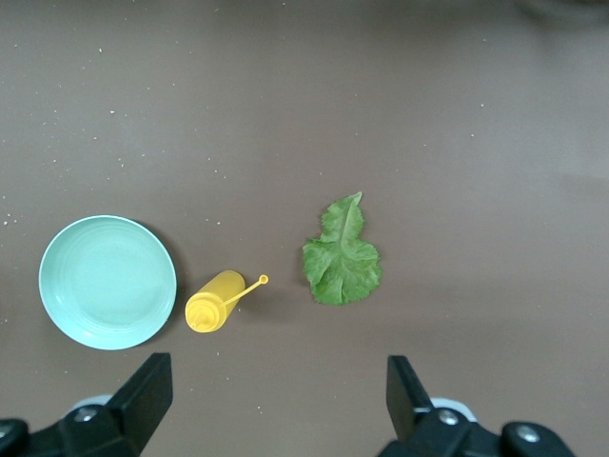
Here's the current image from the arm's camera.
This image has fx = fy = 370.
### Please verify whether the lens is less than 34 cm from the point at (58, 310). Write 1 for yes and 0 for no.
0

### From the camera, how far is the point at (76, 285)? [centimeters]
54.8 cm

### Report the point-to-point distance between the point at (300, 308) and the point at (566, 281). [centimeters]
40.2 cm

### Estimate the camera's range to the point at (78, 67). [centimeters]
52.6 cm

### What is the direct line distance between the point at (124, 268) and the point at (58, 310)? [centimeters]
11.3 cm

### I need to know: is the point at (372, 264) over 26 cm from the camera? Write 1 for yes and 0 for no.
1

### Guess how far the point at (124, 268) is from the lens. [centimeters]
54.7 cm

